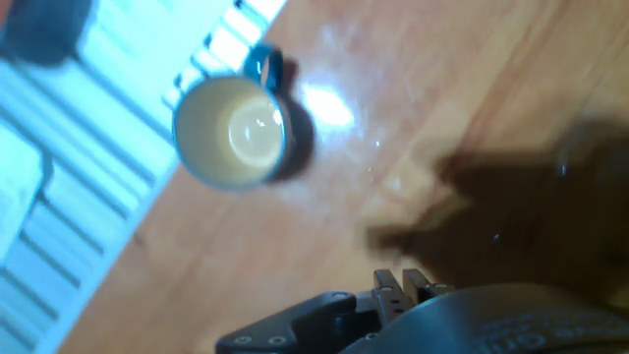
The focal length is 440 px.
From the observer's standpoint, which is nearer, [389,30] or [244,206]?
[389,30]

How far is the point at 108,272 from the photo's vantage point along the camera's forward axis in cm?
45.1

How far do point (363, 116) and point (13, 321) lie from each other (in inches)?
16.71

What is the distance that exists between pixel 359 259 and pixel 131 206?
9.10 inches

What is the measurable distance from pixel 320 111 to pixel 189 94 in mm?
130

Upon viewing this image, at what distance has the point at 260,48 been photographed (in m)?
0.337

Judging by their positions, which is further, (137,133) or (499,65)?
(137,133)

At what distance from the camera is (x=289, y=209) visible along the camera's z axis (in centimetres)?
42.4

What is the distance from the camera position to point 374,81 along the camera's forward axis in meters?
0.404

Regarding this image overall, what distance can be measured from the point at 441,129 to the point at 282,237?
0.179 meters

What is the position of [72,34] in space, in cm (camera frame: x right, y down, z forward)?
(-24.2, -14.0, 43.4)

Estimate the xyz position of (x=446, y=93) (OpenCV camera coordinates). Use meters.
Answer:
(0.113, -0.076, 0.398)

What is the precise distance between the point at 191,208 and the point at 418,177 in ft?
0.722

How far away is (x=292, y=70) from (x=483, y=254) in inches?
9.57

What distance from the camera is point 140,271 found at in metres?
0.447

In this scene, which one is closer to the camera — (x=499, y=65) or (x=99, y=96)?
(x=499, y=65)

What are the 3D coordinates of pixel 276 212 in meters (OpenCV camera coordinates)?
(-0.042, 0.033, 0.426)

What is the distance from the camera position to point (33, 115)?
44.7cm

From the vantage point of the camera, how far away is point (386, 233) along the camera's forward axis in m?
0.416

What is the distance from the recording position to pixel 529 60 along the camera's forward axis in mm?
388

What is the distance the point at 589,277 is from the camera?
39.9 centimetres
